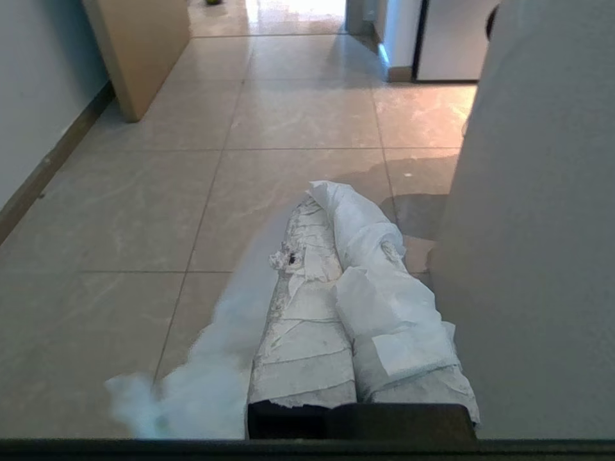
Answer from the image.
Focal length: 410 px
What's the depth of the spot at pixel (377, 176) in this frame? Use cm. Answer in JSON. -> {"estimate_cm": 143.4}
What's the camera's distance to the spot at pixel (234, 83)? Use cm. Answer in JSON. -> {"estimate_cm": 199.4}
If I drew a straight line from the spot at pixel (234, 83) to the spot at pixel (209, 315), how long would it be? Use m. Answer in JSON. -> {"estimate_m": 1.337}
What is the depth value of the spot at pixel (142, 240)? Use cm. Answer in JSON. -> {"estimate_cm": 123.4}
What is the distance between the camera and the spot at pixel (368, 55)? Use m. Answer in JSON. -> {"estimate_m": 2.200}
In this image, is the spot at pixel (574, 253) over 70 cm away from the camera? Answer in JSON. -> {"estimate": false}
